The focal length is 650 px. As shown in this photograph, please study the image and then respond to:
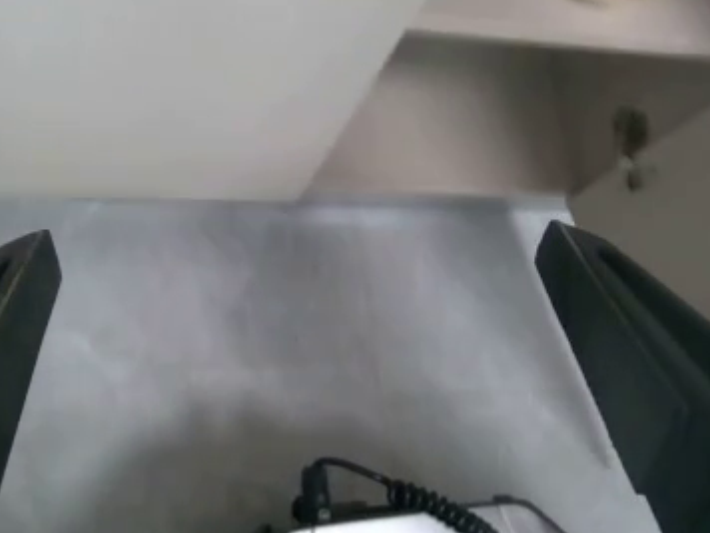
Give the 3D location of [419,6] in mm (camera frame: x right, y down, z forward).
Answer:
(44, -185, 478)

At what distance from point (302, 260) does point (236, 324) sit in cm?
12.7

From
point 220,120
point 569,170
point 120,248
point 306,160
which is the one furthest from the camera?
point 569,170

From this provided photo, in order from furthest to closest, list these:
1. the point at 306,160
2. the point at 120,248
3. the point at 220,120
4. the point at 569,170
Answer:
the point at 569,170 > the point at 120,248 > the point at 306,160 > the point at 220,120

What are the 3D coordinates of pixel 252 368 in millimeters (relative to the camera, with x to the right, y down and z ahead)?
(-129, 126, 788)

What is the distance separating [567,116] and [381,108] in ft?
0.853

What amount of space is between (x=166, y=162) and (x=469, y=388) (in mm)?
501

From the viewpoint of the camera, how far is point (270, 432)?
2.518ft

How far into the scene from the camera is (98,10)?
1.360 feet

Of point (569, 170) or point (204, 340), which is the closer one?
point (204, 340)

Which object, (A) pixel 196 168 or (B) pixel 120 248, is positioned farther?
(B) pixel 120 248

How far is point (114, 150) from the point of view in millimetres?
581

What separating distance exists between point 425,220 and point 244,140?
40.1cm

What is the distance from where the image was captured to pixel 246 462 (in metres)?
0.745

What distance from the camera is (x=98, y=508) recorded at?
668 millimetres

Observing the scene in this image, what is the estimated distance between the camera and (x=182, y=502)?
0.702 metres

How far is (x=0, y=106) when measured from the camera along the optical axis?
489 millimetres

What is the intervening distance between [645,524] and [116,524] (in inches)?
26.75

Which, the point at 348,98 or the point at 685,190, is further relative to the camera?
the point at 685,190

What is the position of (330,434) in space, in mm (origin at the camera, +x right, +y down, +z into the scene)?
(-34, 206, 793)

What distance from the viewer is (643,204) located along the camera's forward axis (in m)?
0.799

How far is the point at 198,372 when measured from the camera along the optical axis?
76.2 centimetres

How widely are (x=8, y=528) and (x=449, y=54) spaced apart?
2.584ft
